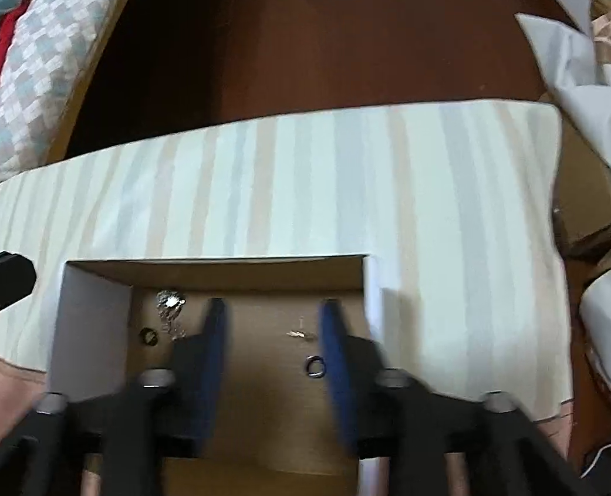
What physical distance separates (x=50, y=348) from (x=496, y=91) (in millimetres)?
917

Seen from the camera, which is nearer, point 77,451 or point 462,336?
point 77,451

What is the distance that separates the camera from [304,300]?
0.718ft

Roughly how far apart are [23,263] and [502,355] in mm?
252

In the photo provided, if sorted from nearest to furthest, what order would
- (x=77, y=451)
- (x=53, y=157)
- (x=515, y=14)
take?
(x=77, y=451) < (x=53, y=157) < (x=515, y=14)

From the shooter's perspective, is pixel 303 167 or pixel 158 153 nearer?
pixel 303 167

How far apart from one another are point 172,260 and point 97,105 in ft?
3.740

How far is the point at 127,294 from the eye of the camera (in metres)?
0.241

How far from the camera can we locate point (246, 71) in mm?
886

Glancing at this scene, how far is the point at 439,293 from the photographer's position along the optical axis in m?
0.204

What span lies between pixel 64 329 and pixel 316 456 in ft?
0.554

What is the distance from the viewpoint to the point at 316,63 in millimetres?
842

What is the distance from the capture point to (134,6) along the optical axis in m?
1.163

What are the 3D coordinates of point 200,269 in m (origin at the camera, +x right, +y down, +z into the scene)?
(-0.053, 0.012, 0.179)

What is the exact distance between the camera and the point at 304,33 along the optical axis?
0.884 meters

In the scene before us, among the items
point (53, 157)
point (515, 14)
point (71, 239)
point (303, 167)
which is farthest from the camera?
point (515, 14)

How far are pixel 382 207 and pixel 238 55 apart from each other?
0.893 metres

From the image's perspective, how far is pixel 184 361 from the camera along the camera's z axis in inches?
3.52

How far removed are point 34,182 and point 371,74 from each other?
75.6cm

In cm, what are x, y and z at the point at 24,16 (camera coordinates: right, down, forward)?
(-53.8, -44.1, 42.9)

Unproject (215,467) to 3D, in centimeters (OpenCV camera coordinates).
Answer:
(-5.2, 13.7, 18.9)

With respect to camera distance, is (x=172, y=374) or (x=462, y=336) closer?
(x=172, y=374)

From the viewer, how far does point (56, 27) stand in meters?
0.424
